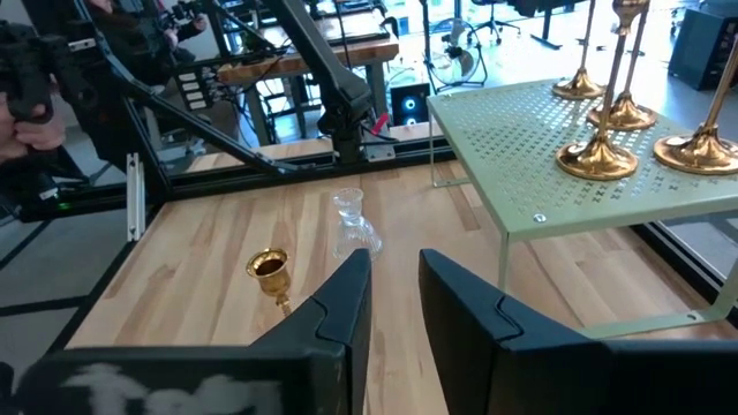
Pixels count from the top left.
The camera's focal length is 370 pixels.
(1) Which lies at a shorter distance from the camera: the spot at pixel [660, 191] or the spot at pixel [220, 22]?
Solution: spot at pixel [660, 191]
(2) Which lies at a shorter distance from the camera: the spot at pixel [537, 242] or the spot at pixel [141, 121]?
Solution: spot at pixel [537, 242]
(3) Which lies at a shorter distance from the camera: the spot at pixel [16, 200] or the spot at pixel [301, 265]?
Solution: spot at pixel [301, 265]
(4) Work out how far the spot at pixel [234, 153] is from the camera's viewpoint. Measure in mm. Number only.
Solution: 660
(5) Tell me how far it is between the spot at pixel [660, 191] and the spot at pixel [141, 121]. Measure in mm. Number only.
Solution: 710
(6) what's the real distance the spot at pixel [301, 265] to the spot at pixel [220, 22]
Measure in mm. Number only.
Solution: 1566
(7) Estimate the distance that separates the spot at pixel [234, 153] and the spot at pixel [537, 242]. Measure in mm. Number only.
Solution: 507
